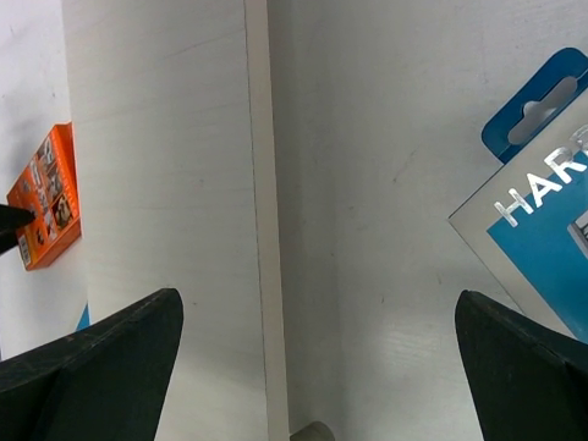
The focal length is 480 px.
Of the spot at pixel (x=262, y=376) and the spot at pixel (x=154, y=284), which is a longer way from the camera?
the spot at pixel (x=154, y=284)

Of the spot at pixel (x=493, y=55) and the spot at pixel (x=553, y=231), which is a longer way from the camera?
the spot at pixel (x=493, y=55)

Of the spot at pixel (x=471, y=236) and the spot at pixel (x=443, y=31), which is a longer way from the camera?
the spot at pixel (x=443, y=31)

